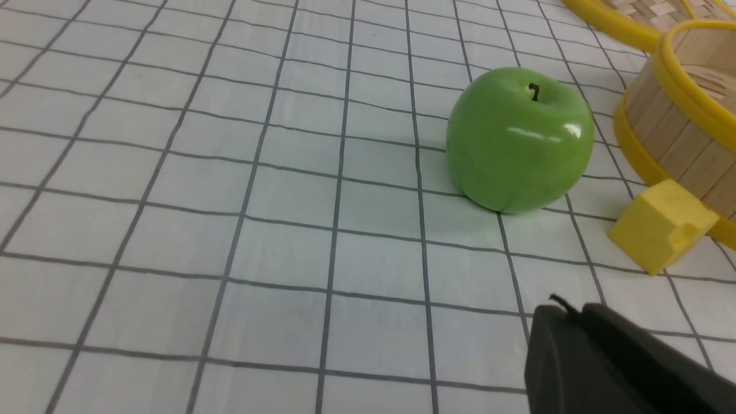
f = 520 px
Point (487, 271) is 0.0 centimeters above the table.
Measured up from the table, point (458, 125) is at 4.3 centimeters.
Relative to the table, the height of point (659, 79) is 5.3 centimeters.
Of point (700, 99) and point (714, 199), point (700, 99) is higher.
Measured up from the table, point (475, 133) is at 4.7 centimeters.
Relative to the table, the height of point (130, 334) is 0.0 centimeters.
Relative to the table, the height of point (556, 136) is 6.0 centimeters.
